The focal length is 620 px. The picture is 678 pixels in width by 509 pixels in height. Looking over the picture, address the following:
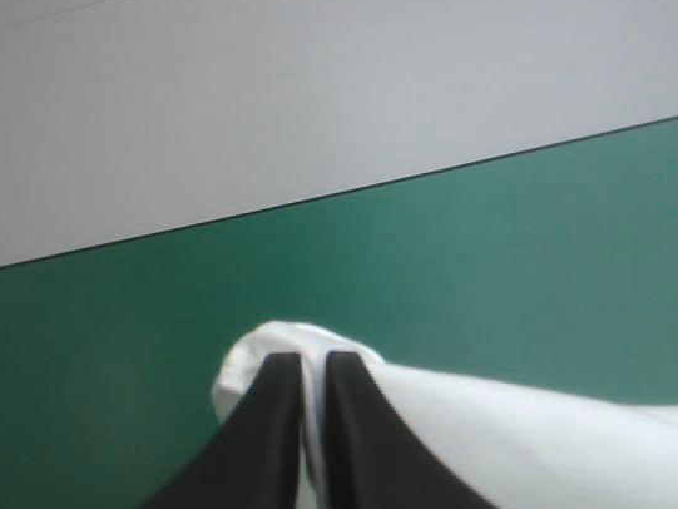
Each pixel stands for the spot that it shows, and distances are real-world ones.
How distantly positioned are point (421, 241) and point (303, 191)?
7.2 cm

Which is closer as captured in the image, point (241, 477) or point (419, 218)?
point (241, 477)

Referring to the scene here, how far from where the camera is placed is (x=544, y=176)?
0.315 meters

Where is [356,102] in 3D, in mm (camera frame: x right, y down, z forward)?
(10, -91, 367)

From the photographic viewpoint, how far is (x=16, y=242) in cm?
34.8

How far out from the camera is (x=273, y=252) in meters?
0.316

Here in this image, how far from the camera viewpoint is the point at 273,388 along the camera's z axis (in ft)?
0.326

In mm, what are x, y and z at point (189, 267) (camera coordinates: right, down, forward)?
(-77, 7, 319)

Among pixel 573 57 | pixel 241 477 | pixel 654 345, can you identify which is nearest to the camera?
pixel 241 477

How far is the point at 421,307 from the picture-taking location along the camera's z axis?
0.934 feet

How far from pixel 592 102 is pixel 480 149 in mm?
66

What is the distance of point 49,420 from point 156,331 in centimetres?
6.0

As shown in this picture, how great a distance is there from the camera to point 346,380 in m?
0.103

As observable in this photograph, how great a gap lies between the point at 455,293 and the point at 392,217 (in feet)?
0.177

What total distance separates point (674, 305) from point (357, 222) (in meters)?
0.144

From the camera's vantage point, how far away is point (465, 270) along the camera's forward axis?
0.959 feet

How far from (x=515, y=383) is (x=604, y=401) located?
0.033m

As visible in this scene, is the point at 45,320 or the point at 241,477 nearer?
the point at 241,477

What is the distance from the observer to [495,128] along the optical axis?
339 mm

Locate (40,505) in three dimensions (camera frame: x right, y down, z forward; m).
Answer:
(-0.125, 0.105, 0.260)

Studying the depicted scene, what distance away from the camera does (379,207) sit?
321 millimetres

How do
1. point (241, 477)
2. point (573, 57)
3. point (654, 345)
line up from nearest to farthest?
point (241, 477), point (654, 345), point (573, 57)
